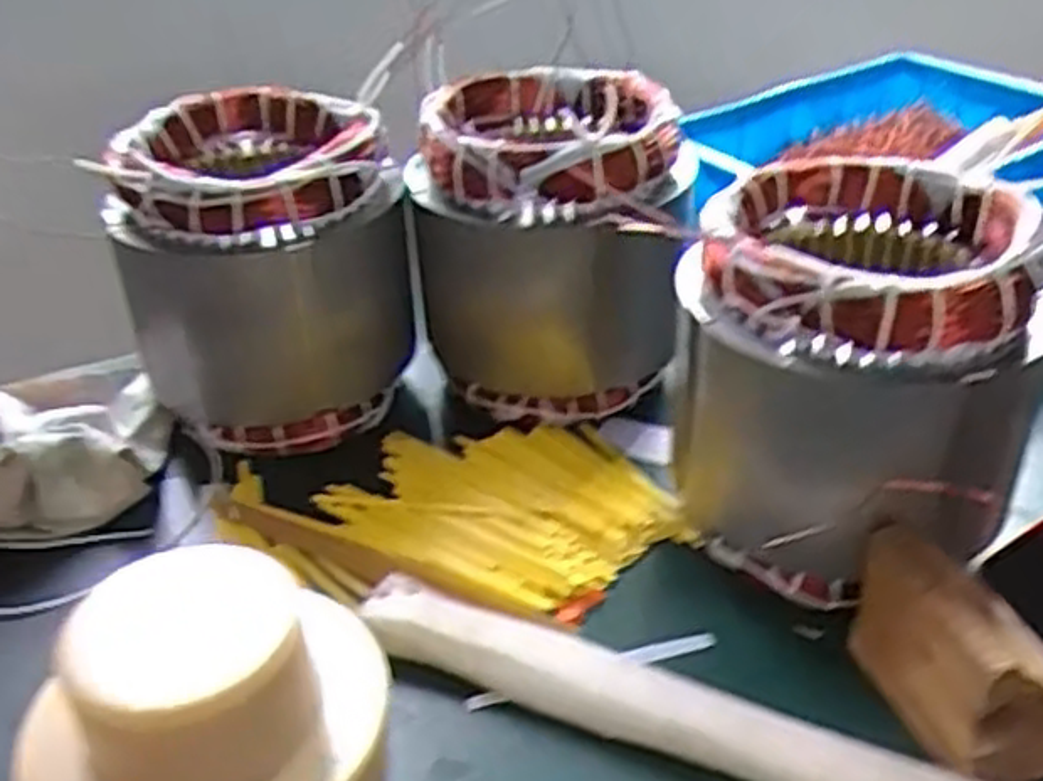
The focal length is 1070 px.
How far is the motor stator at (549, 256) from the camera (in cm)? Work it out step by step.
Opposite edges: (549, 66), (549, 422)
Physical span ≈ 20.7 cm
Span in the image = 422 − 66 = 356 px
Distance from the camera = focal length × physical span ÷ span in the image = 1070 × 20.7 ÷ 356 = 62.2 cm
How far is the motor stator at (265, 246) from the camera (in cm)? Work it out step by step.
Opposite edges: (251, 87), (251, 454)
Physical span ≈ 20.3 cm
Span in the image = 454 − 87 = 367 px
Distance from the camera = focal length × physical span ÷ span in the image = 1070 × 20.3 ÷ 367 = 59.2 cm
